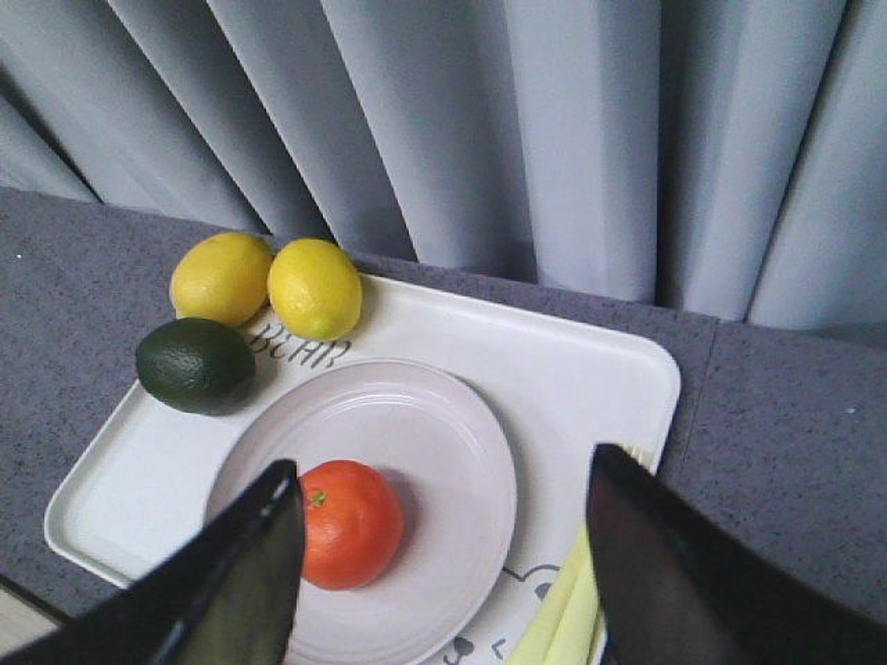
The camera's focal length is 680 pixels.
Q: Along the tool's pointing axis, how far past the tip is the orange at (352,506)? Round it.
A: Depth-wise, along the approach, the orange at (352,506) lies in front of the fingers by 21 centimeters.
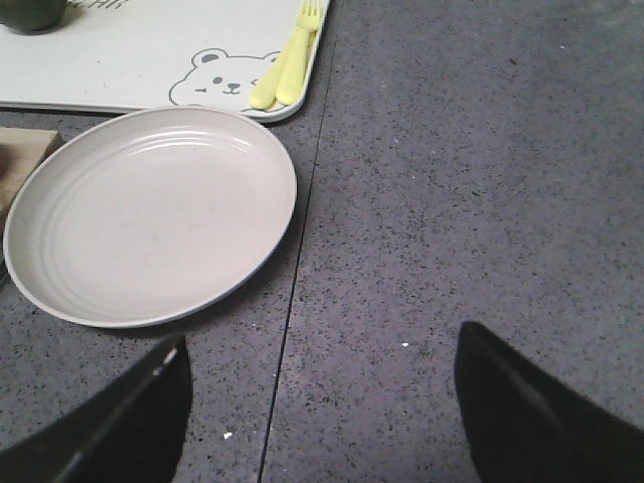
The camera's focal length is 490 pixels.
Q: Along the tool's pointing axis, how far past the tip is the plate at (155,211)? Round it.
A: Depth-wise, along the approach, the plate at (155,211) lies in front of the fingers by 25 centimeters.
